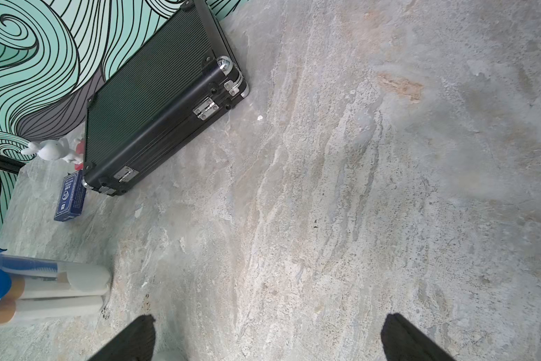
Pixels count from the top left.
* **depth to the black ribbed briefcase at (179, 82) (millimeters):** 333
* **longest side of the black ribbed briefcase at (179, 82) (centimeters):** 29
